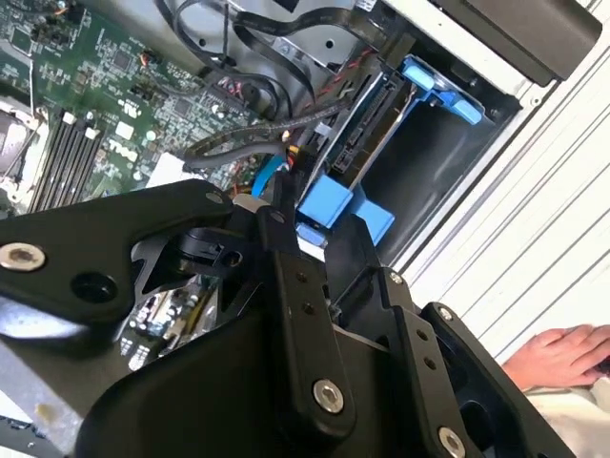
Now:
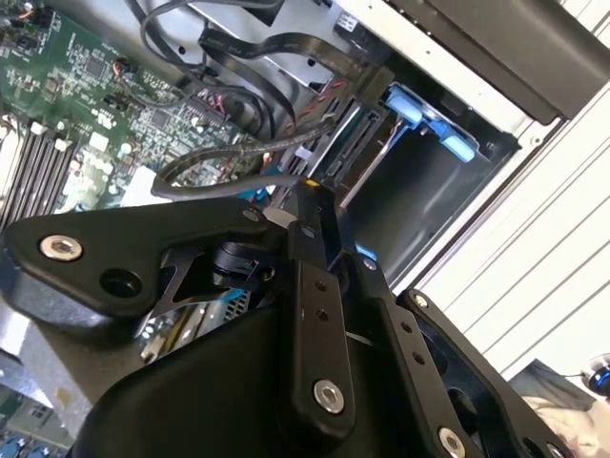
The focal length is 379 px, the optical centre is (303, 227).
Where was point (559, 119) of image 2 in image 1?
[555, 81]
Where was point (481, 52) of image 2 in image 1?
[486, 23]
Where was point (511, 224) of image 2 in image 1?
[512, 200]
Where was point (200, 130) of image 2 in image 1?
[221, 116]
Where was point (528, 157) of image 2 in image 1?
[528, 117]
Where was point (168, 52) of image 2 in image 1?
[190, 44]
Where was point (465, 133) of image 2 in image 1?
[472, 98]
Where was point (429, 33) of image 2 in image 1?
[441, 8]
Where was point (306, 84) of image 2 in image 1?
[324, 65]
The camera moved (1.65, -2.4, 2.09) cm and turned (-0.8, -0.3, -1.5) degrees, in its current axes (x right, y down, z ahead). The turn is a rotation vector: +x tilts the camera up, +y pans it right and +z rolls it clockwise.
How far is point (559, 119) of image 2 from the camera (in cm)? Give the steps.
In image 1: (555, 81)
Lens distortion: small
Corrected for the turn = (555, 81) rotated by (0.8, 0.3, 1.5) degrees = (563, 81)
Shift in y = 81 − 119 = -38 px
Pixels from centre = 81 − 227 = -146 px
Depth = (focal length × move down − pixels from centre × move ahead) ÷ shift = (379 × (-2.4) − (-146) × 2.09) ÷ (-38) = (-909.6 − (-305.14)) ÷ (-38) = -604.46 ÷ (-38) = 15.9 cm
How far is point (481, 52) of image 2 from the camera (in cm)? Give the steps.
In image 1: (486, 23)
Lens distortion: small
Corrected for the turn = (486, 23) rotated by (0.8, 0.3, 1.5) degrees = (495, 21)
Shift in y = 21 − 52 = -31 px
Pixels from centre = 21 − 227 = -206 px
Depth = (focal length × move down − pixels from centre × move ahead) ÷ shift = (379 × (-2.4) − (-206) × 2.09) ÷ (-31) = (-909.6 − (-430.54)) ÷ (-31) = -479.06 ÷ (-31) = 15.5 cm
